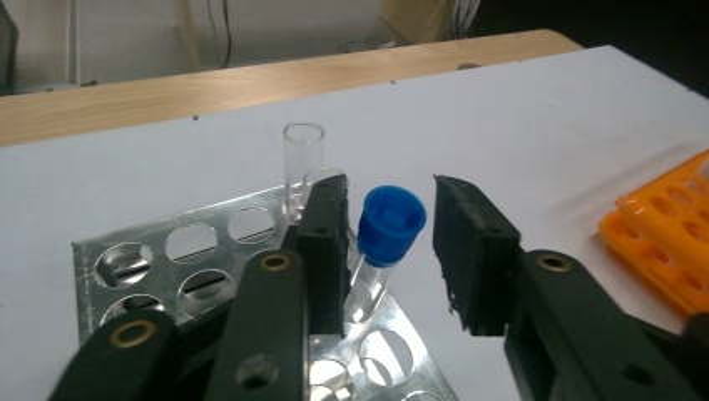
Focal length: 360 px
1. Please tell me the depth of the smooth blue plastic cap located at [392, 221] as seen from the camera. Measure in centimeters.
8.4 cm
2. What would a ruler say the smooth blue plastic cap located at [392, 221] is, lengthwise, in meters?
0.018 m
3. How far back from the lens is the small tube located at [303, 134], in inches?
5.3 in
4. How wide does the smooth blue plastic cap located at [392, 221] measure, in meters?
0.012 m
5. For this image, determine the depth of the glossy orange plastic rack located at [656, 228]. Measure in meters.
0.224 m
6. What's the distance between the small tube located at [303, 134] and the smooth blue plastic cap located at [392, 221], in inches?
2.6 in
